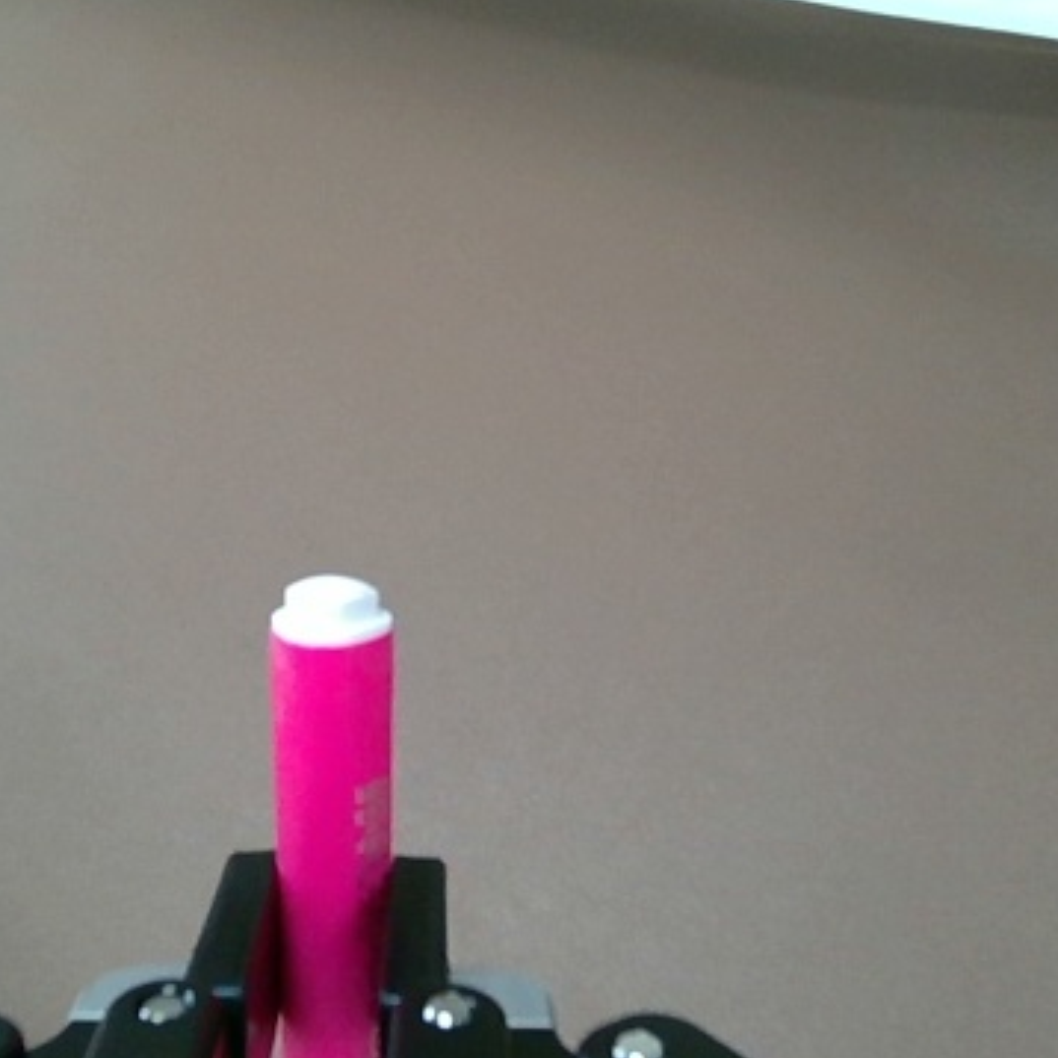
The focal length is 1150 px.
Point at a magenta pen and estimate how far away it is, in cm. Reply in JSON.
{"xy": [329, 628], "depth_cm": 14.2}
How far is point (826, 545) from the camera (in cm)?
34.5
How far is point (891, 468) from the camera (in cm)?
35.7
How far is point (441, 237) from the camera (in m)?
0.44
